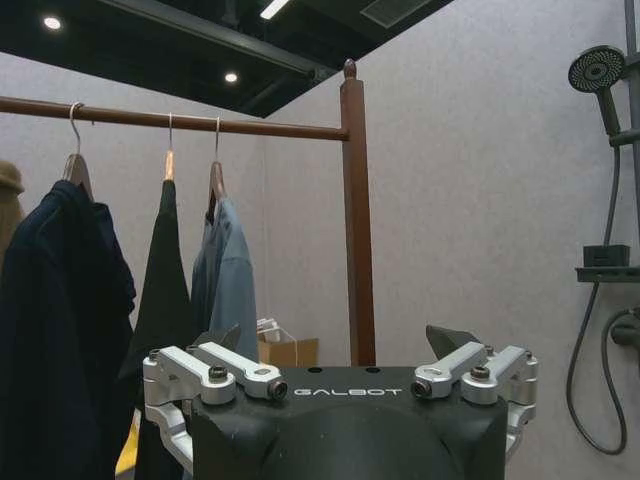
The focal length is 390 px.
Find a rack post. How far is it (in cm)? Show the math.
Location: (352, 90)
Edges: (345, 213), (369, 212)
Apparent size = sqrt((369 - 345)^2 + (213 - 212)^2) = 24 px
True size ≈ 4.6 cm
Depth = focal length * true size / apparent size = 390 * 4.6 / 24 = 74.7 cm
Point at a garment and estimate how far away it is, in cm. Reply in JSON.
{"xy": [81, 427], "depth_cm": 43.3}
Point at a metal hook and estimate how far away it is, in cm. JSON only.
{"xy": [72, 110], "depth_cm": 60.9}
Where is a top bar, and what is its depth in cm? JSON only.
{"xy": [32, 105], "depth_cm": 60.7}
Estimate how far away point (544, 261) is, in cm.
124.5
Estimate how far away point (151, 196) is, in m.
2.224
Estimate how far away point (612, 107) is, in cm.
102.2
